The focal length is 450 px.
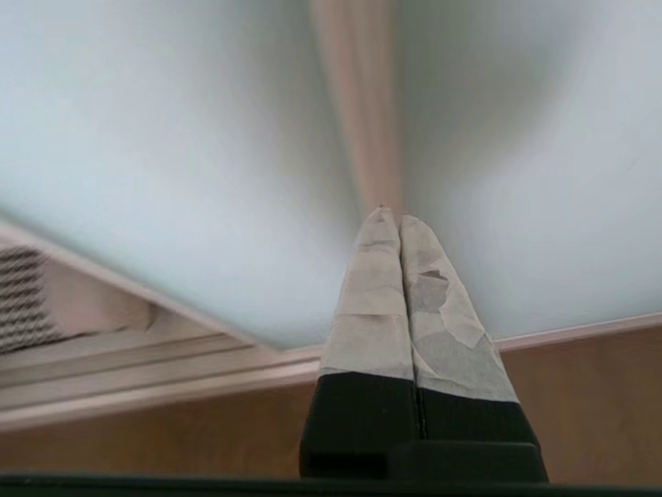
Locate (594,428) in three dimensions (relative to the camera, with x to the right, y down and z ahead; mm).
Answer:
(456, 311, 739)

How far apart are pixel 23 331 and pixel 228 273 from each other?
57.8cm

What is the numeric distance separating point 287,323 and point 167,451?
0.428m

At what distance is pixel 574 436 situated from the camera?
2.427 ft

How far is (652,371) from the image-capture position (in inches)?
29.58

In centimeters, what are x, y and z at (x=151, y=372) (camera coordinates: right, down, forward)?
(-33.5, 23.2, 84.6)

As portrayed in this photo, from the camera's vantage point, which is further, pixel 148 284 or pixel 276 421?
pixel 276 421

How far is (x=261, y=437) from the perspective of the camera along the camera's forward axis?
834mm

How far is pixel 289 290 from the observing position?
1.693 feet

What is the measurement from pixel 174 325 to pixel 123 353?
0.110 meters

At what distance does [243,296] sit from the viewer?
516 mm

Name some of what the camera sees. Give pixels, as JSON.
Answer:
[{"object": "aqua door", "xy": [152, 173]}]

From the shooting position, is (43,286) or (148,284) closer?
(148,284)

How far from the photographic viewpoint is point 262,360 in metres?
0.817

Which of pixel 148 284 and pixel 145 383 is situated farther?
pixel 145 383

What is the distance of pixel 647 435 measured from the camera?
2.363 feet

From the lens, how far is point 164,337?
86.3 cm

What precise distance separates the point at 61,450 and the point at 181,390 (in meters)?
0.299
